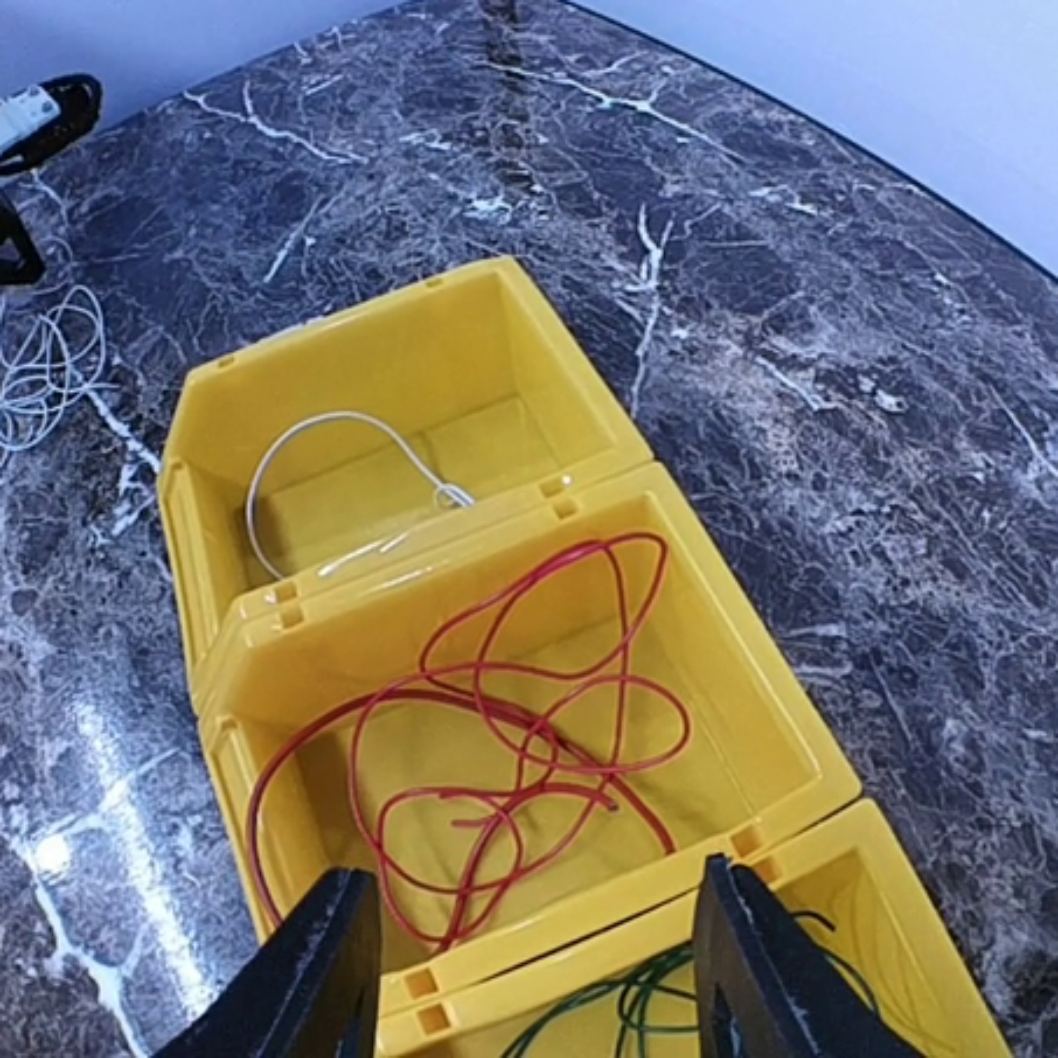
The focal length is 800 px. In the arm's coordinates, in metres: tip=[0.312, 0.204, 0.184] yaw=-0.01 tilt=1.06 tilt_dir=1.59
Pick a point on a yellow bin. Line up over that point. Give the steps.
Yellow bin: pixel (760, 771)
Where the gripper would land: (561, 948)
Offset right in the picture ≈ 0.058 m
Offset up in the picture ≈ 0.051 m
Picture right, in the arm's axes = (cos(yaw), sin(yaw)) = (cos(-0.01), sin(-0.01)) = (1.000, -0.010)
Picture up, in the arm's axes = (-sin(yaw), cos(yaw)) = (0.010, 1.000)
Move = offset right * picture right + offset up * picture up = 0.058 * (1.000, -0.010) + 0.051 * (0.010, 1.000) = (0.059, 0.050) m
New position = tip + move = (0.312, 0.204) + (0.059, 0.050) = (0.371, 0.254) m
Distance to move = sqrt(0.059^2 + 0.050^2) = 0.077 m
Lined up to begin with (within 0.02 m)? 0.077 >= 0.02, so no
